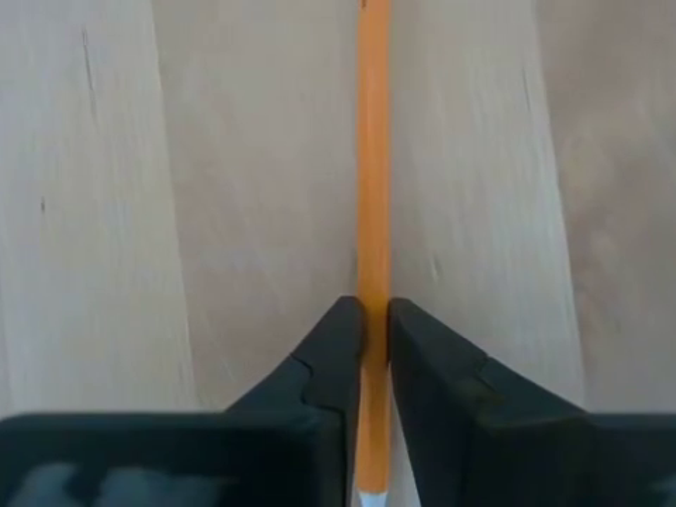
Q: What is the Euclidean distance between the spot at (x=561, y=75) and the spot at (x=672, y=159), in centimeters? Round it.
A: 3 cm
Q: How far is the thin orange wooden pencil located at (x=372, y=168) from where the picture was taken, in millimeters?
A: 102 mm
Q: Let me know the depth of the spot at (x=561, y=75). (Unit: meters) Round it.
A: 0.10 m
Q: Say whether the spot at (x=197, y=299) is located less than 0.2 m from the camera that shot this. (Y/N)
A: Y
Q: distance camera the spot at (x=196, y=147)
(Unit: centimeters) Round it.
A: 10 cm
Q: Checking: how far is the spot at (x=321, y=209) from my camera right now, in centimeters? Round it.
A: 10 cm
